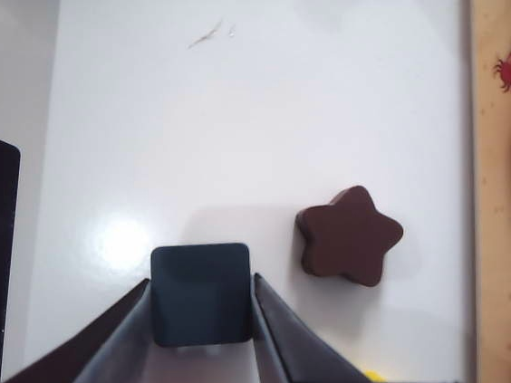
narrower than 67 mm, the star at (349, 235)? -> yes
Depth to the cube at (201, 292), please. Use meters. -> 0.128 m
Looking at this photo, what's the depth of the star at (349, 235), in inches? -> 5.3 in
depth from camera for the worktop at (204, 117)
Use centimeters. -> 14.6 cm
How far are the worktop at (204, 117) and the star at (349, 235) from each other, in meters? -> 0.064 m
